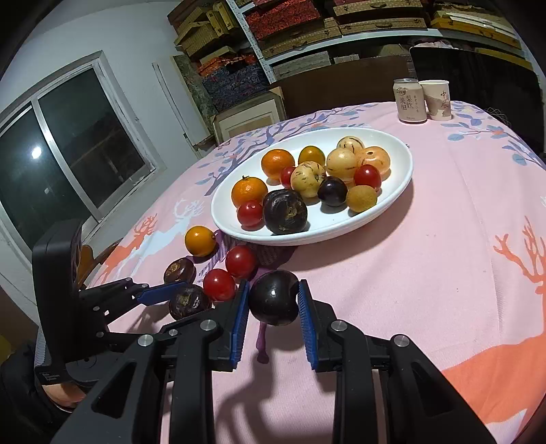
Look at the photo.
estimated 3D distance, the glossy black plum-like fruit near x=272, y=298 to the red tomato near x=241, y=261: 0.087 m
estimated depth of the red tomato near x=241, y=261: 0.187 m
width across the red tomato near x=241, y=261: 0.029 m
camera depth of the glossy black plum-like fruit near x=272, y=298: 0.105 m
